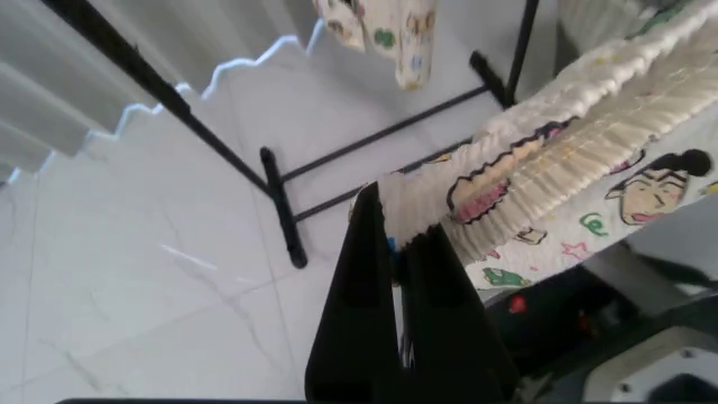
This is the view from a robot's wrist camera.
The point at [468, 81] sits one hundred ten centimetres from the camera.
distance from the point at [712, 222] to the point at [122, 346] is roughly one hundred forty-eight centimetres
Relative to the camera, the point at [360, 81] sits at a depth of one hundred eighteen centimetres.
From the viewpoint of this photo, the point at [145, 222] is one hundred fourteen centimetres away.
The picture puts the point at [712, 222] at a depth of seventy-nine centimetres.
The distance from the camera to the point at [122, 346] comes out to ninety-nine centimetres.
